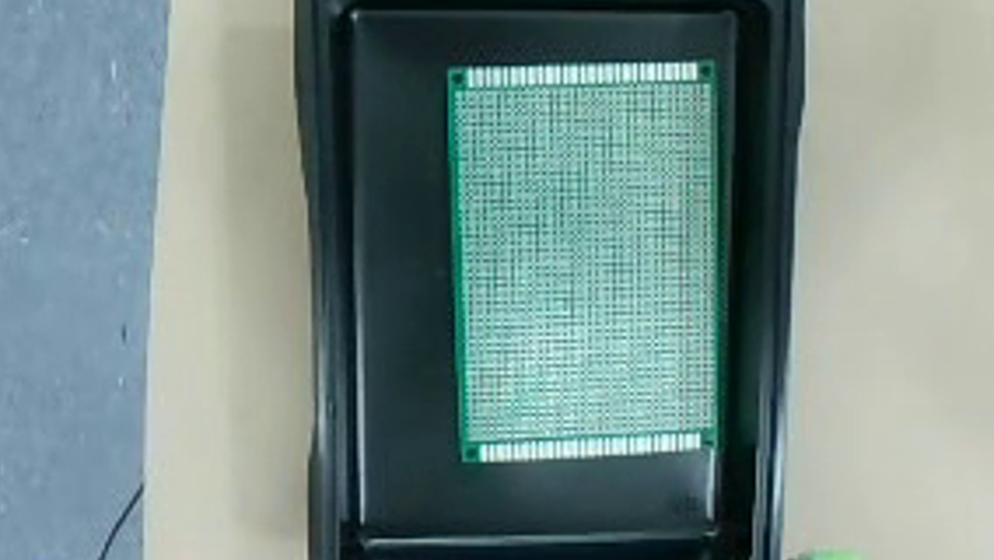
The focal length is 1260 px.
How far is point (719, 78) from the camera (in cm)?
36.4
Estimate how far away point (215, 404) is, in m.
0.38
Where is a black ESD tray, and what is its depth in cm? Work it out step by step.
Position in the image: (421, 530)
Edges: (316, 285), (789, 285)
Apparent size = 789 − 316 = 473 px
Physical size ≈ 13.2 cm
Distance from the camera = focal length × physical size / apparent size = 1260 × 13.2 / 473 = 35.2 cm
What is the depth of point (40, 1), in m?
1.21
